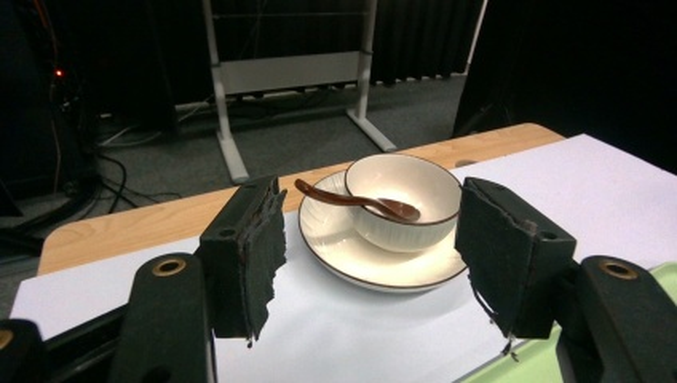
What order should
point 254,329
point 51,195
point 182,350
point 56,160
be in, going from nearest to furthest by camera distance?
point 182,350 → point 254,329 → point 56,160 → point 51,195

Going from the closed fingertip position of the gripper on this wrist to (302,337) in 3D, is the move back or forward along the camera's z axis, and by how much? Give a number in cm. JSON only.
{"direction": "forward", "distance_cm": 16.4}

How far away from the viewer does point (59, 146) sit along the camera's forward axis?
1209mm

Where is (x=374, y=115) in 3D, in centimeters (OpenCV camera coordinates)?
(21.5, -45.9, 208.8)

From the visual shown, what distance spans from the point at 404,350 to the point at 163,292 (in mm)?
252

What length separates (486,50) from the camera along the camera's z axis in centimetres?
140.4

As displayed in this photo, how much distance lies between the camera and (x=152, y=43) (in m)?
1.37

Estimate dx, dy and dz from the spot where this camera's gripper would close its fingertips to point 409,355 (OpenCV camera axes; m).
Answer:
(0.046, 0.121, 0.157)

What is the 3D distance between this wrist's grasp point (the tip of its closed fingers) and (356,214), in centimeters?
19.7

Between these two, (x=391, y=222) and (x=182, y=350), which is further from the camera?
(x=391, y=222)

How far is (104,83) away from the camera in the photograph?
1.61m

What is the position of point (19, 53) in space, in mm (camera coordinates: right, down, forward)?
(-950, -413, 1027)

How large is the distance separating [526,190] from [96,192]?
154.5 centimetres

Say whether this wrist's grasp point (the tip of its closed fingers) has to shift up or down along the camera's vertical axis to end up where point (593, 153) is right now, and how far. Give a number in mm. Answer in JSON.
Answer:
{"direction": "up", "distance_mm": 69}

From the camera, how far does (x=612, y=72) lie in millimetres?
1026

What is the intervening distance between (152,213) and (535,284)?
1.412ft

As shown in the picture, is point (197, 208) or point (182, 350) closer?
point (182, 350)

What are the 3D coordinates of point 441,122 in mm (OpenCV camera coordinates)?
(615, -418, 2072)

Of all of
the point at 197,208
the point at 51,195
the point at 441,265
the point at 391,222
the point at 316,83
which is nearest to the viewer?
the point at 391,222

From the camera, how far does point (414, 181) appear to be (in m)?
0.37

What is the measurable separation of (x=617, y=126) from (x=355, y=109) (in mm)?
1299

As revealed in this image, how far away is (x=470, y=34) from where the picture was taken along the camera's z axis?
8.261ft

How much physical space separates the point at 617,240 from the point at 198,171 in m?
1.50

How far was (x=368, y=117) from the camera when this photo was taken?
2067mm

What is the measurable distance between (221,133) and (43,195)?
0.74 meters

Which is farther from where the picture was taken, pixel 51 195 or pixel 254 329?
pixel 51 195

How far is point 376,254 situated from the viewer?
34.2cm
